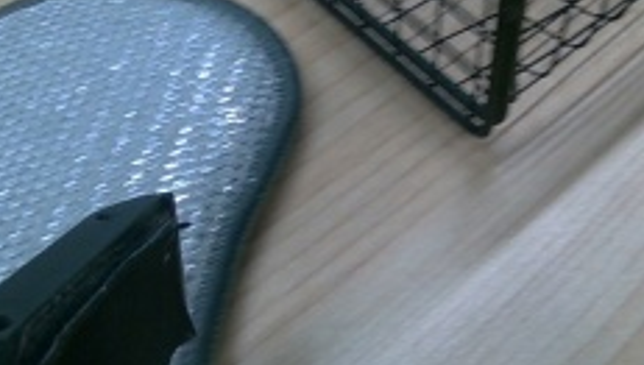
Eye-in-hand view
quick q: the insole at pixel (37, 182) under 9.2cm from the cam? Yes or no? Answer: No.
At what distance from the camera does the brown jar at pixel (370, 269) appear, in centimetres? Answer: No brown jar visible.
